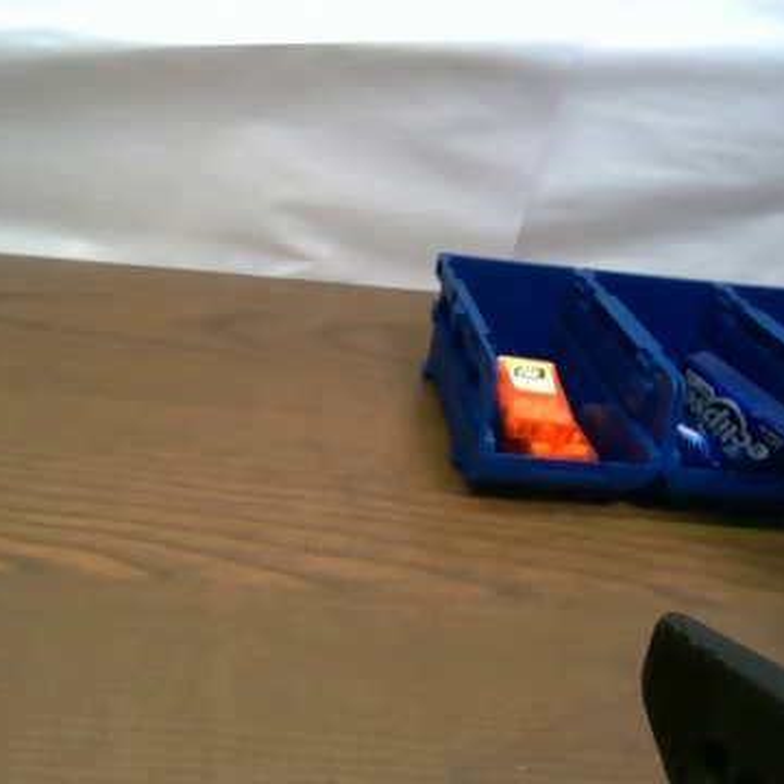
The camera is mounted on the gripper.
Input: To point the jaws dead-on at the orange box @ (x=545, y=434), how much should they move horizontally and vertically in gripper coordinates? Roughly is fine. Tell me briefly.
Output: You'd move 124 millimetres to the right and 120 millimetres down.
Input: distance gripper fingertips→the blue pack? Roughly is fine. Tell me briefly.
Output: Roughly 398 millimetres.
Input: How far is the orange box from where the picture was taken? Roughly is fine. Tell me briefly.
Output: Its depth is about 390 millimetres.
